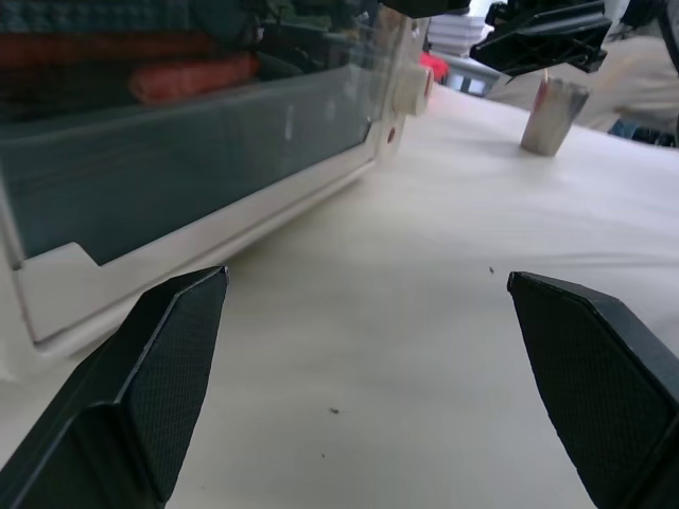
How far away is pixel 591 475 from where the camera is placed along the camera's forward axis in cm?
6.9

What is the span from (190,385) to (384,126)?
272 millimetres

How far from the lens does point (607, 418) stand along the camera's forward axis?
0.07 meters

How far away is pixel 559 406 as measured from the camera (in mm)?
79

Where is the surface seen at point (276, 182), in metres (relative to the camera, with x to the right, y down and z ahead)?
(-0.031, -0.036, 0.207)

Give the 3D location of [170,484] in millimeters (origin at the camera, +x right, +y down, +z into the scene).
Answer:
(-28, 38, 69)

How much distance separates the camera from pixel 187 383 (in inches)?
2.95

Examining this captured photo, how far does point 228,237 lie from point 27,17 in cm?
10.3

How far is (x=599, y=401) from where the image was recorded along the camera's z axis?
0.226 feet

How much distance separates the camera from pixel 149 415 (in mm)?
62

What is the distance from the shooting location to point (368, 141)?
29.4 centimetres

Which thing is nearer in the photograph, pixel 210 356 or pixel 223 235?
pixel 210 356

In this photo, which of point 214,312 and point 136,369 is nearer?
point 136,369

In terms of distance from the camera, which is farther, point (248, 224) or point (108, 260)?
point (248, 224)

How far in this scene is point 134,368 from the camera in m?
0.06

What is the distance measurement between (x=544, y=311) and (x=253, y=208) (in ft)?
0.46

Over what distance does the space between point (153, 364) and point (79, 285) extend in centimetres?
8.1

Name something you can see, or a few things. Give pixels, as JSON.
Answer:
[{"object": "sausage tray", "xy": [192, 77]}]
